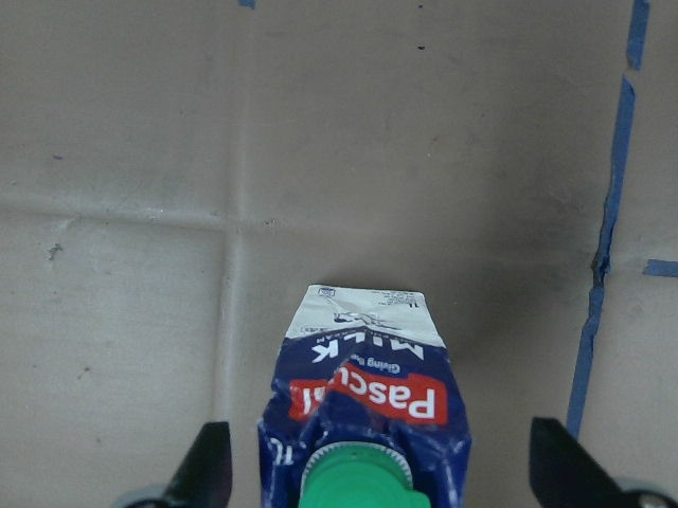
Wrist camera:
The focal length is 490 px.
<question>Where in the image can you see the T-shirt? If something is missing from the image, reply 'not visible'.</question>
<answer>not visible</answer>
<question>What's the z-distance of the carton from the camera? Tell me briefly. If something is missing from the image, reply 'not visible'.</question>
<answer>It's roughly 14.4 centimeters from the lens.</answer>
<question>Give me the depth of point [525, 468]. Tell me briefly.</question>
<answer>I'd say 33.4 centimeters.</answer>
